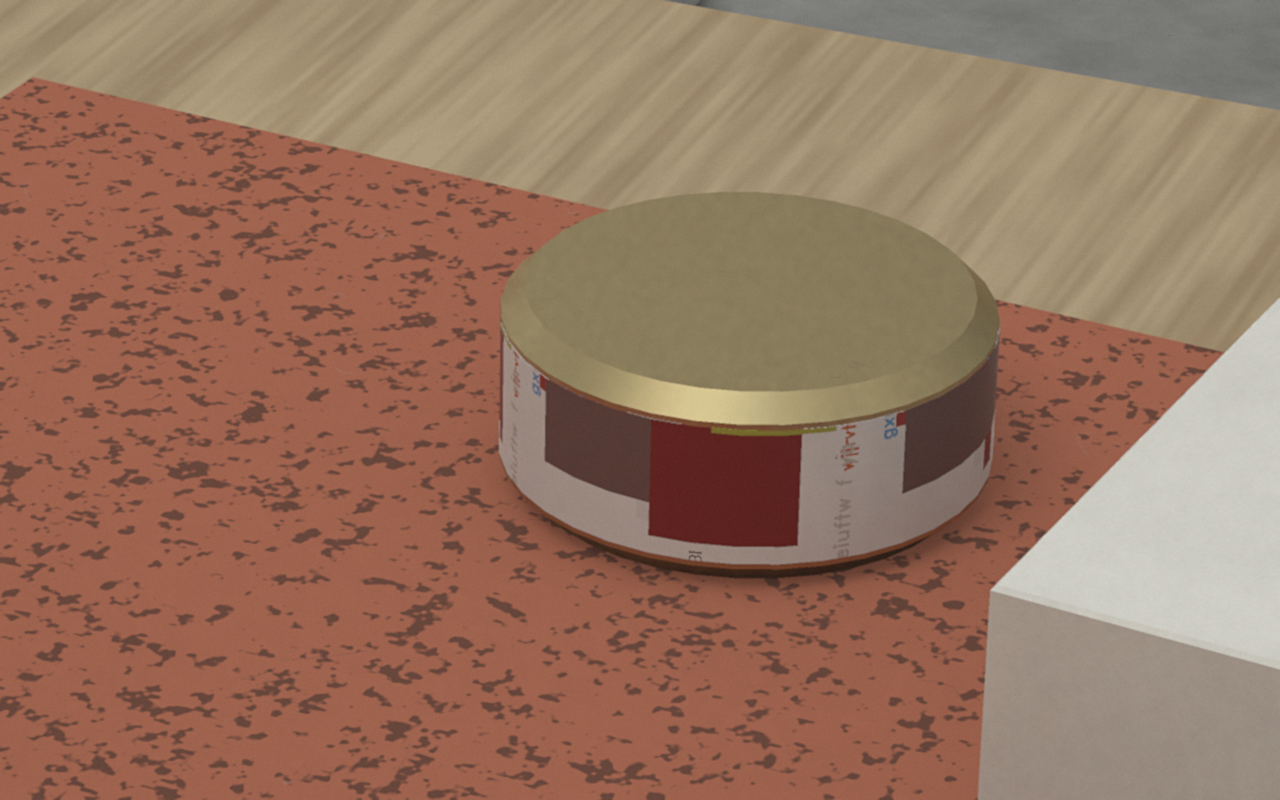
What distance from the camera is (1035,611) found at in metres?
0.797

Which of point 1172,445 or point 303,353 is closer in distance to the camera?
point 1172,445

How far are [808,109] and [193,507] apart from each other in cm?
20.5

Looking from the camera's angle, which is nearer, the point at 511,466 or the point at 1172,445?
the point at 1172,445

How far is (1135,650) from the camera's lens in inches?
31.16

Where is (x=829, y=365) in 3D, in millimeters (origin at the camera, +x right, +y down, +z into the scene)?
(31, -6, 889)

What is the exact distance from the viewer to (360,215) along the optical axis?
1018 mm

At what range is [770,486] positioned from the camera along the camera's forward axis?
0.884 metres

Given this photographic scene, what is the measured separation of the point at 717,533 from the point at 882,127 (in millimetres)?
194

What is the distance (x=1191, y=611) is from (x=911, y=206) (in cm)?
24.8

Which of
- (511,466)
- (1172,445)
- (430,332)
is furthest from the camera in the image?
(430,332)

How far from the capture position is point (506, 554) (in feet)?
2.958

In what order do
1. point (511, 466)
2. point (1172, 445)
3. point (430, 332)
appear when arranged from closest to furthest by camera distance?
point (1172, 445) → point (511, 466) → point (430, 332)

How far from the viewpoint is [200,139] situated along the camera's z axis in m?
1.047

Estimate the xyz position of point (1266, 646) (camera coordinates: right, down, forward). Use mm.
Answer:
(91, 36, 785)

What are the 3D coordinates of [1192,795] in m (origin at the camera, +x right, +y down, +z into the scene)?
(0.082, 0.059, 0.797)

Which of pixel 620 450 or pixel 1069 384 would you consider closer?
pixel 620 450

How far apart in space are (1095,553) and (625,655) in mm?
97

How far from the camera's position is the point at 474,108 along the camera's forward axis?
3.499 feet

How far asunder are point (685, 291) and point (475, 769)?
11.0cm

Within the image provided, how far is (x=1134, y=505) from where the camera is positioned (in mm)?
822

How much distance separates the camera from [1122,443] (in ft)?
3.091

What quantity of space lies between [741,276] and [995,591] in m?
0.133
